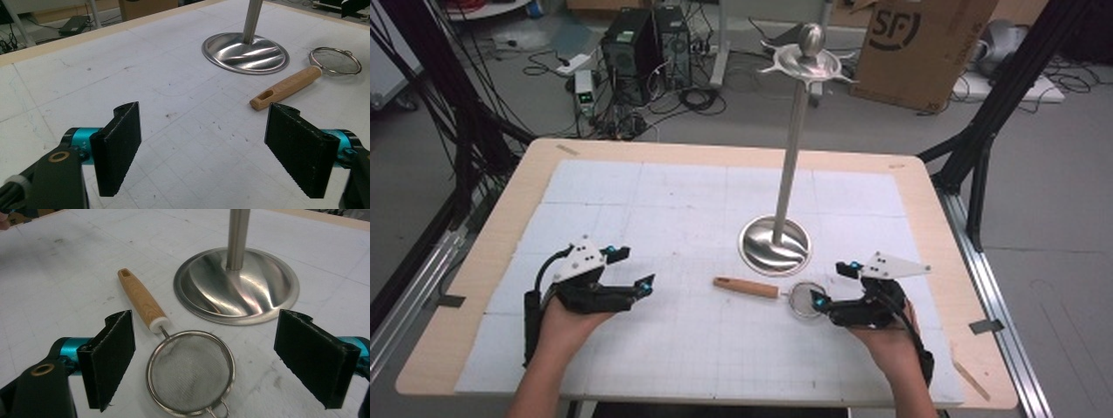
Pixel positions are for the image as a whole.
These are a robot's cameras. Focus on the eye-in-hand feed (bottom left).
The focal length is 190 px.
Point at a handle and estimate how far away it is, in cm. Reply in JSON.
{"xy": [142, 300], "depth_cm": 19.4}
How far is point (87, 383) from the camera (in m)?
0.066
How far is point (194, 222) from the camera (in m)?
0.361
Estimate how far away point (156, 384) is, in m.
0.154
